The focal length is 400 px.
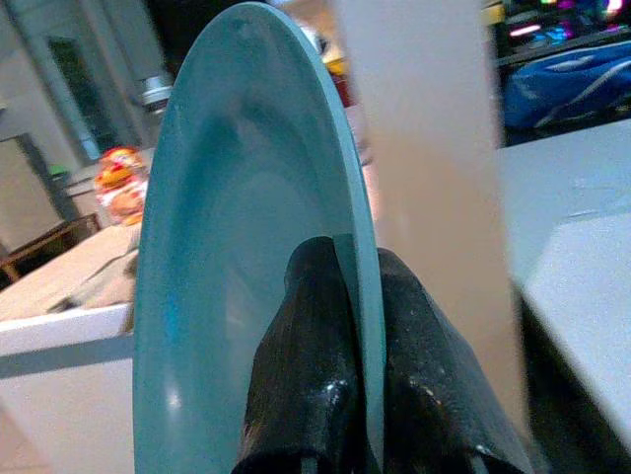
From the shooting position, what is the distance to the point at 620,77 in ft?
2.628

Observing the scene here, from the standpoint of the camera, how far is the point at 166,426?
7.42 inches

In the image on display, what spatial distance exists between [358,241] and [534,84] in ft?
3.166

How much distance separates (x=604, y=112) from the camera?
83.9 cm

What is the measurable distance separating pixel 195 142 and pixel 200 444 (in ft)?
0.443

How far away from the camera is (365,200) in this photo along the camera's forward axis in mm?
68

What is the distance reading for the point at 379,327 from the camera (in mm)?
61

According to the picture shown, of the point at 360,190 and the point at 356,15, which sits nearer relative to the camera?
the point at 360,190

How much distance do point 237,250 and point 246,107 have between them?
0.059m

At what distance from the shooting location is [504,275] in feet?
1.033

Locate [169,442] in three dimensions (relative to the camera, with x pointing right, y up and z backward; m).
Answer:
(-0.067, -0.097, -0.184)

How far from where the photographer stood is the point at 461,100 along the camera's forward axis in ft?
0.875

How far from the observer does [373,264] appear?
0.212ft

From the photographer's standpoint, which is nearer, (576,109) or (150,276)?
(150,276)

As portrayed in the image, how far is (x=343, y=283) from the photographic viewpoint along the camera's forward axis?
0.241ft

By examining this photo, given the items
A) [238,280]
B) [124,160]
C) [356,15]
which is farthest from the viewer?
[124,160]

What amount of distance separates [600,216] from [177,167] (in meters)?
0.446

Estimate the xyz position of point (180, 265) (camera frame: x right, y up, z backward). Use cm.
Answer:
(-6.9, -1.7, -20.7)

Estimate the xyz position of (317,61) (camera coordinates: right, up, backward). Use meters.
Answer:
(0.001, 0.034, -0.080)

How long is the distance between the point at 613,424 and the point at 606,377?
0.033 m

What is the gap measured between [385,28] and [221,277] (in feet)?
0.632

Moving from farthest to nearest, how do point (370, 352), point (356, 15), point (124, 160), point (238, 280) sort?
point (124, 160), point (356, 15), point (238, 280), point (370, 352)

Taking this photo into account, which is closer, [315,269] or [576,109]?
[315,269]
